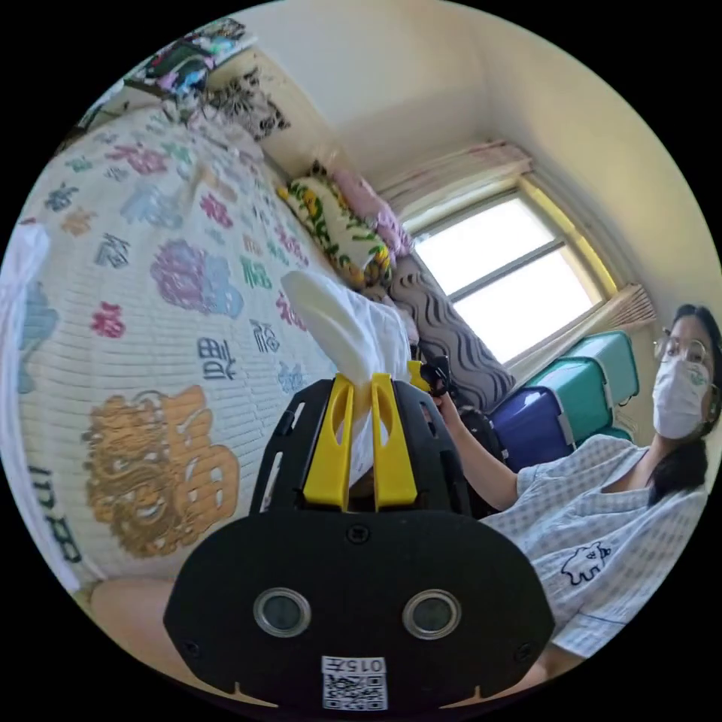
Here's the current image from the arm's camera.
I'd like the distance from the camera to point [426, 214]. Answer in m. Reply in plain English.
From where the picture was taken, point [426, 214] is about 1.592 m away.

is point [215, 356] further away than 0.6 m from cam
No.

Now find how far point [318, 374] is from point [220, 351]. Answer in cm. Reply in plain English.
The real-world distance between point [220, 351] and point [318, 374] is approximately 24.6 cm.

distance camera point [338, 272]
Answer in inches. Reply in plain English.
Point [338, 272] appears at a camera distance of 50.1 in.

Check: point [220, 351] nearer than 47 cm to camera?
Yes.

